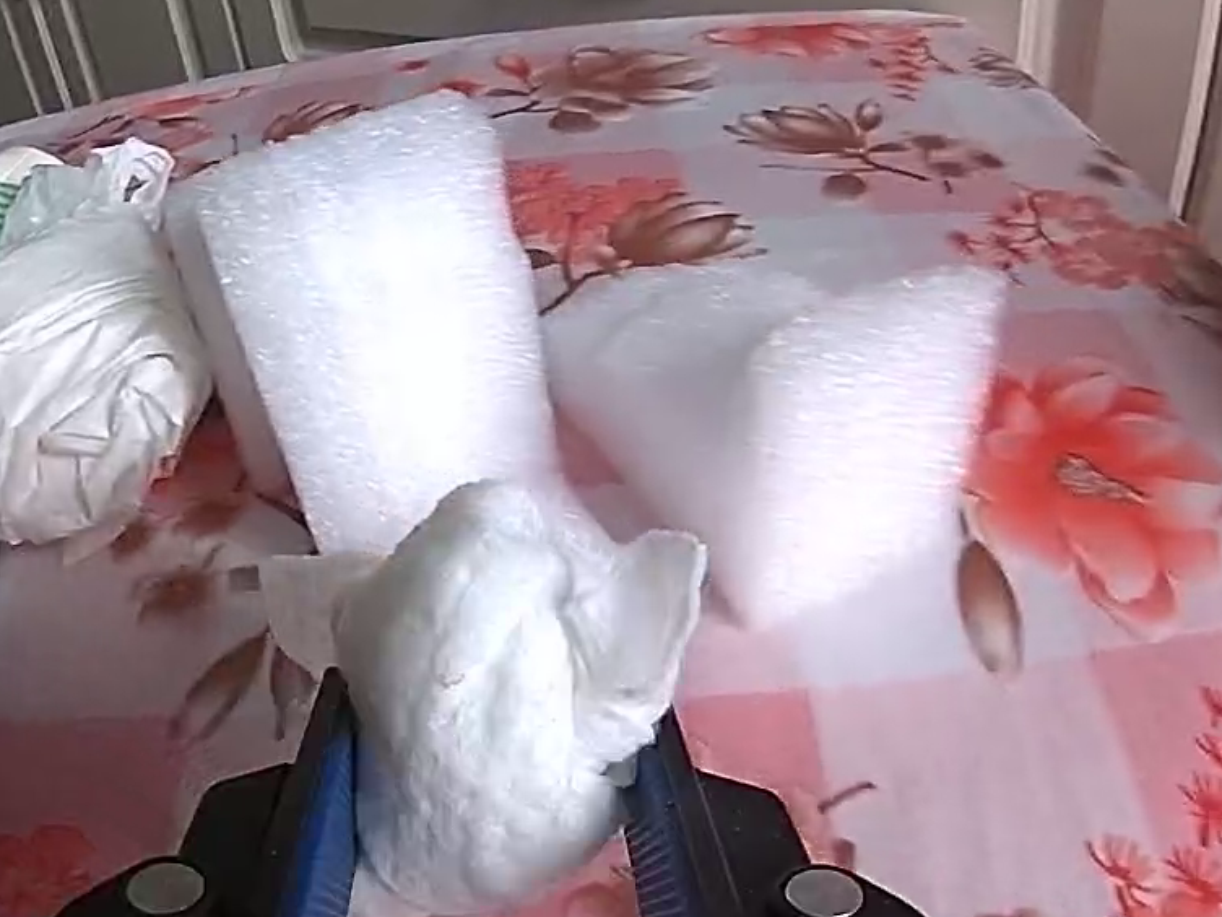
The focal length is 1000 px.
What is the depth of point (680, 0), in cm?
53.4
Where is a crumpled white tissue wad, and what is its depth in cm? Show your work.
Pixel: (504, 685)
Edge pixels: (512, 481), (539, 891)
Apparent size = sqrt((539 - 512)**2 + (891 - 481)**2) = 411 px
Actual size ~ 4.7 cm
Depth = focal length * actual size / apparent size = 1000 * 4.7 / 411 = 11.4 cm
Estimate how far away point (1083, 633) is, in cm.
16.8
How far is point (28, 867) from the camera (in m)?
0.162
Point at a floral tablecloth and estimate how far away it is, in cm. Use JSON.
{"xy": [1211, 799], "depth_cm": 13.6}
